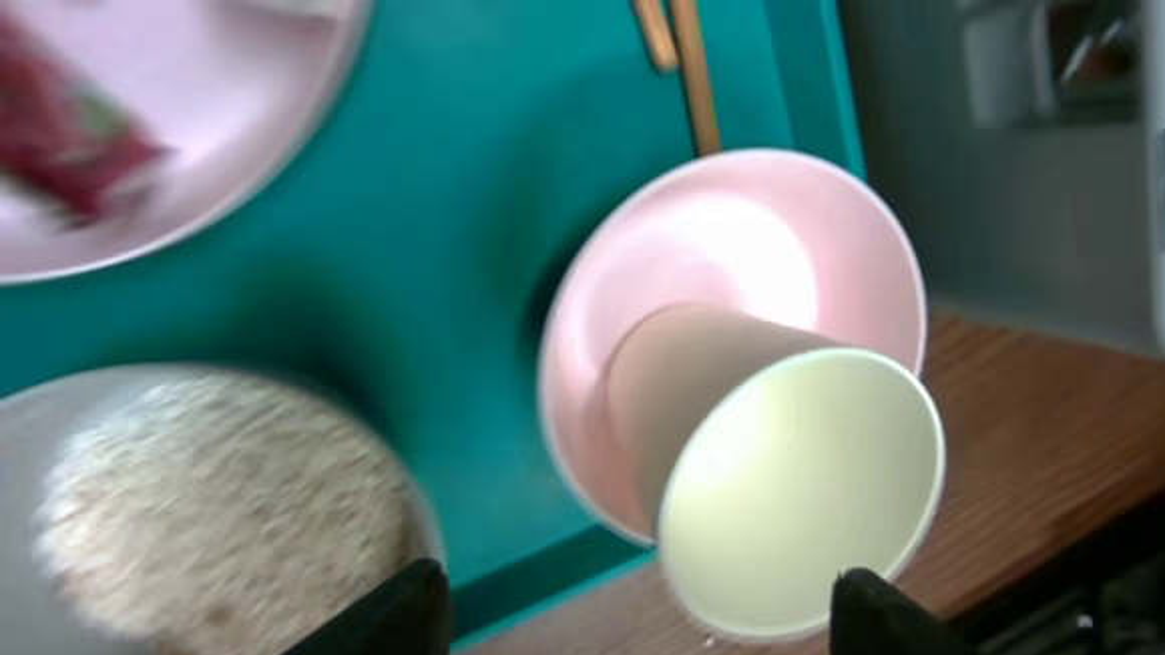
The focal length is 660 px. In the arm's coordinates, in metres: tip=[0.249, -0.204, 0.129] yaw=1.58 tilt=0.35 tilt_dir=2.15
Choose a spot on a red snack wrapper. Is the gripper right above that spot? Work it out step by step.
Red snack wrapper: pixel (77, 151)
Going straight down, the gripper lands at: (550, 411)
Offset right in the image ~ -0.104 m
Offset up in the image ~ 0.064 m
Image right, in the arm's axes = (cos(yaw), sin(yaw)) = (cos(1.58), sin(1.58)) = (-0.009, 1.000)
Image up, in the arm's axes = (-sin(yaw), cos(yaw)) = (-1.000, -0.009)
Move = offset right * image right + offset up * image up = -0.104 * (-0.009, 1.000) + 0.064 * (-1.000, -0.009) = (-0.063, -0.105) m
Target = tip + move = (0.249, -0.204) + (-0.063, -0.105) = (0.186, -0.309) m
Distance to move = sqrt((-0.063)**2 + (-0.105)**2) = 0.122 m
Lined up (within 0.02 m)? 0.122 >= 0.02, so no
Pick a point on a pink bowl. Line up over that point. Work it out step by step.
Pink bowl: pixel (756, 234)
Going straight down, the gripper lands at: (550, 411)
Offset right in the image ~ 0.067 m
Offset up in the image ~ 0.043 m
Image right, in the arm's axes = (cos(yaw), sin(yaw)) = (cos(1.58), sin(1.58)) = (-0.009, 1.000)
Image up, in the arm's axes = (-sin(yaw), cos(yaw)) = (-1.000, -0.009)
Move = offset right * image right + offset up * image up = 0.067 * (-0.009, 1.000) + 0.043 * (-1.000, -0.009) = (-0.044, 0.067) m
Target = tip + move = (0.249, -0.204) + (-0.044, 0.067) = (0.205, -0.137) m
Distance to move = sqrt((-0.044)**2 + 0.067**2) = 0.080 m
Lined up before the move (within 0.02 m)? 0.080 >= 0.02, so no
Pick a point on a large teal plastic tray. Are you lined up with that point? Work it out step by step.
Large teal plastic tray: pixel (368, 284)
Going straight down, the gripper lands at: (550, 411)
Offset right in the image ~ -0.046 m
Offset up in the image ~ 0.028 m
Image right, in the arm's axes = (cos(yaw), sin(yaw)) = (cos(1.58), sin(1.58)) = (-0.009, 1.000)
Image up, in the arm's axes = (-sin(yaw), cos(yaw)) = (-1.000, -0.009)
Move = offset right * image right + offset up * image up = -0.046 * (-0.009, 1.000) + 0.028 * (-1.000, -0.009) = (-0.028, -0.046) m
Target = tip + move = (0.249, -0.204) + (-0.028, -0.046) = (0.221, -0.250) m
Distance to move = sqrt((-0.028)**2 + (-0.046)**2) = 0.054 m
Lined up (within 0.02 m)? 0.054 >= 0.02, so no
